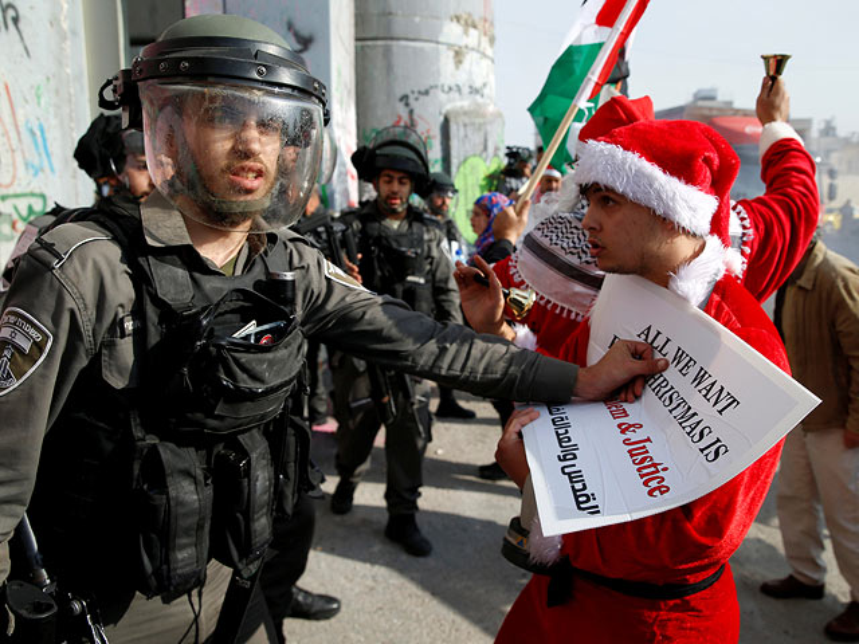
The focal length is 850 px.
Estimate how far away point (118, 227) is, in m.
1.209
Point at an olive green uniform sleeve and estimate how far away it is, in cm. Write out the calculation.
Position in the image: (419, 338)
Endpoints: (298, 290), (569, 397)
Apparent size = √((569 - 298)² + (397 - 290)²) = 291 px
Real size ≈ 49.1 cm
Depth = focal length · real size / apparent size = 850 · 49.1 / 291 = 143.4 cm
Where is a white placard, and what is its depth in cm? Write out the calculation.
Position in the image: (661, 423)
Endpoints: (537, 503), (754, 350)
Apparent size = √((754 - 537)² + (503 - 350)²) = 266 px
Real size ≈ 35.5 cm
Depth = focal length · real size / apparent size = 850 · 35.5 / 266 = 113.4 cm
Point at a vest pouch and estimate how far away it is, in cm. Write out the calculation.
Position in the image: (172, 519)
Endpoints: (169, 443), (172, 600)
Apparent size = √((172 - 169)² + (600 - 443)²) = 157 px
Real size ≈ 22.1 cm
Depth = focal length · real size / apparent size = 850 · 22.1 / 157 = 119.6 cm
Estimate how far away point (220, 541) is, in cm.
130.2
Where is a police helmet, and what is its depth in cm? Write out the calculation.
Position in the image: (226, 120)
Endpoints: (161, 34), (295, 219)
Apparent size = √((295 - 161)² + (219 - 34)²) = 228 px
Real size ≈ 32.8 cm
Depth = focal length · real size / apparent size = 850 · 32.8 / 228 = 122.3 cm
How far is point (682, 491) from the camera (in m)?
1.093
